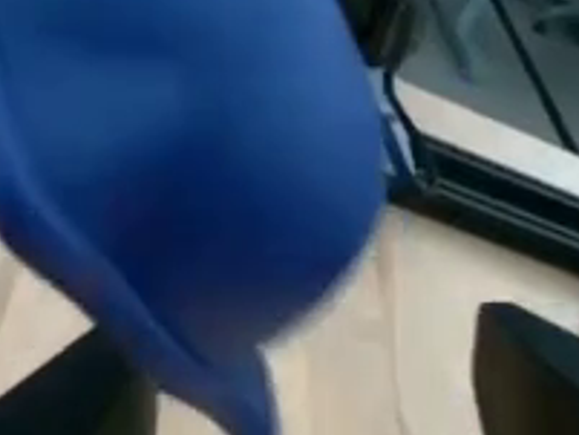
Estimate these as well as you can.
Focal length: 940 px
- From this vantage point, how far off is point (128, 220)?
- 6.5 cm
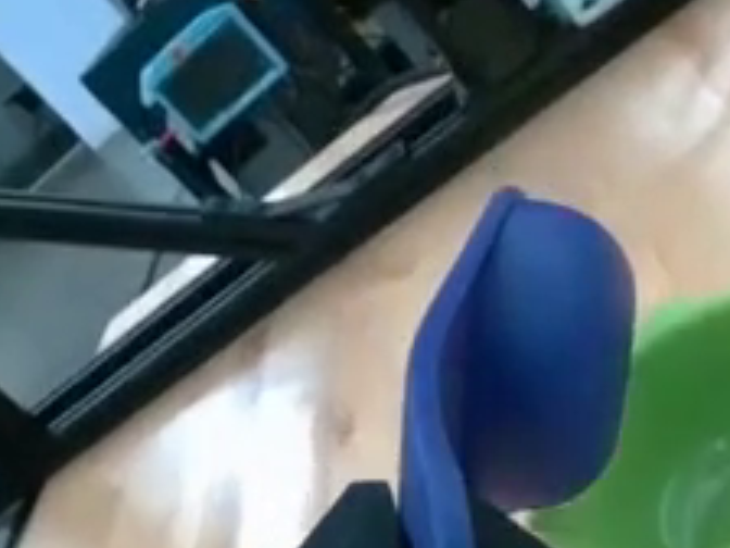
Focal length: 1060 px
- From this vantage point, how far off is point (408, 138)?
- 53.5 cm
